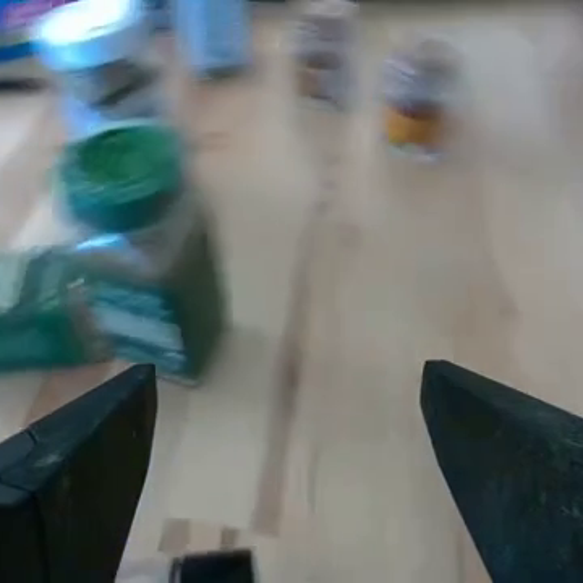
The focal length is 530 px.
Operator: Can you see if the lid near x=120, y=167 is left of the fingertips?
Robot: Yes.
